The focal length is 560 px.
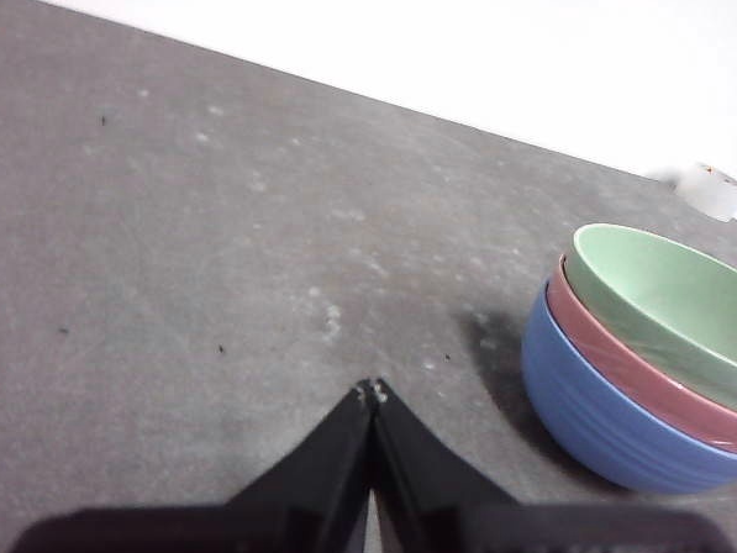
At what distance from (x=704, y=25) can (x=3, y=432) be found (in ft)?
3.37

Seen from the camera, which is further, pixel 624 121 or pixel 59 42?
pixel 624 121

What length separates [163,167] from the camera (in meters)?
0.43

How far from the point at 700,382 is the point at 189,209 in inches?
12.69

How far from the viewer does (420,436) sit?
0.327 feet

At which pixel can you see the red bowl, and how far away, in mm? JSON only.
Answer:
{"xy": [633, 364], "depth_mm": 255}

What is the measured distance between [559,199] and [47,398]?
65.0cm

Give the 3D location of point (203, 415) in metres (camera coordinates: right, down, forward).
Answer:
(-0.076, 0.064, 0.259)

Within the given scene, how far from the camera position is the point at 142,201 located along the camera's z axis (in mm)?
380

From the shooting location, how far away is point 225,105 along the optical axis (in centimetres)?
57.4

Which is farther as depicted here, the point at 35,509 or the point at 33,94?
the point at 33,94

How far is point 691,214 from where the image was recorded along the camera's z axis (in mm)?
932

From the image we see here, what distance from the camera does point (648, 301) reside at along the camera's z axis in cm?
37.5

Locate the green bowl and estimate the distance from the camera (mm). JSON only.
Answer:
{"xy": [670, 303], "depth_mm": 372}

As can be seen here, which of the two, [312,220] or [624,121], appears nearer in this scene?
[312,220]

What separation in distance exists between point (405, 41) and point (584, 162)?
386mm

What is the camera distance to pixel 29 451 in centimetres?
21.6

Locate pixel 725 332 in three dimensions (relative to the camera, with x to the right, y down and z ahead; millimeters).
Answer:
(225, 36, 354)

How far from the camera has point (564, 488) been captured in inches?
12.00
